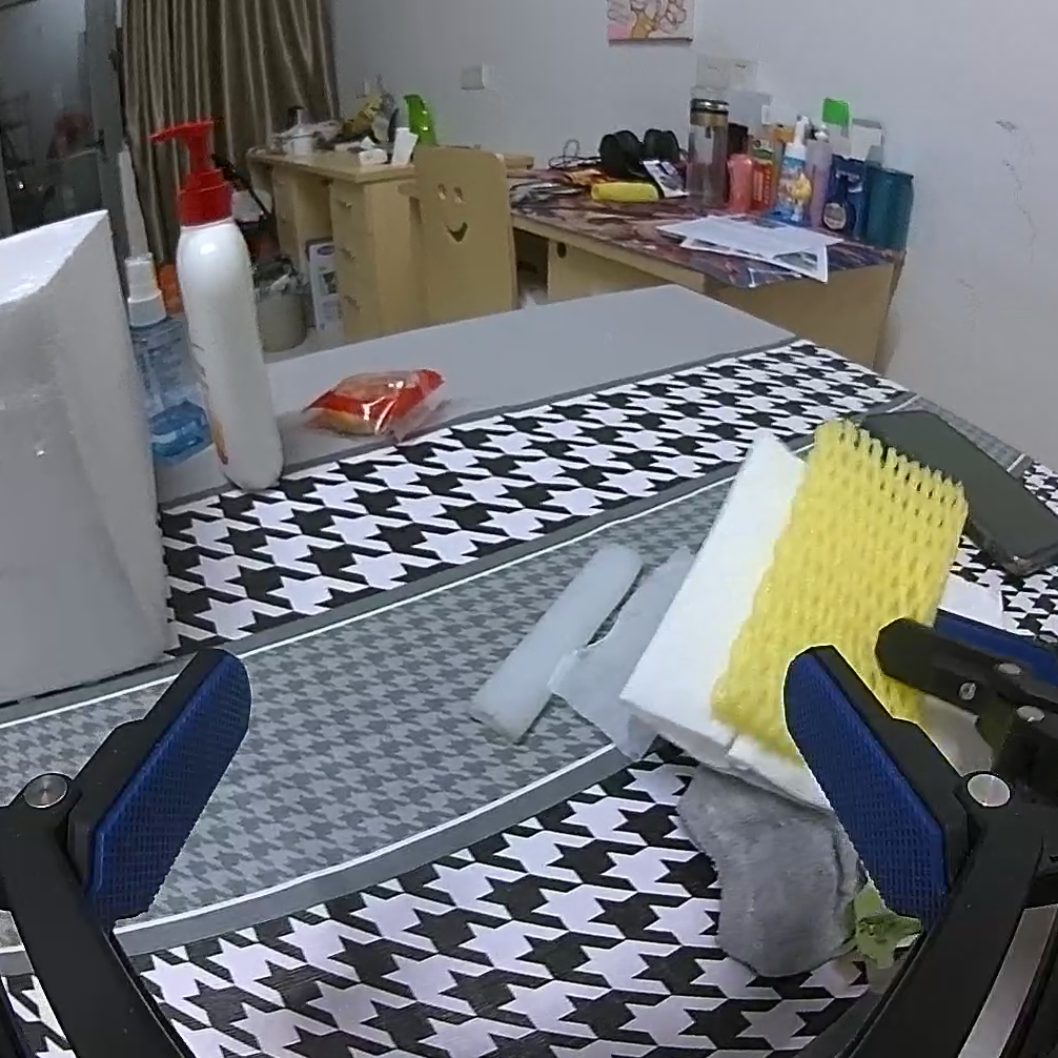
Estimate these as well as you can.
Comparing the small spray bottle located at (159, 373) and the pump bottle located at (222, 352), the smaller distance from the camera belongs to the pump bottle.
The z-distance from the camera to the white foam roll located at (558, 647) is 9.5 inches.
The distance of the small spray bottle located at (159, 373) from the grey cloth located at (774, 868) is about 15.2 inches.
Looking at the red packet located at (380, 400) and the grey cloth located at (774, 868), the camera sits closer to the grey cloth.
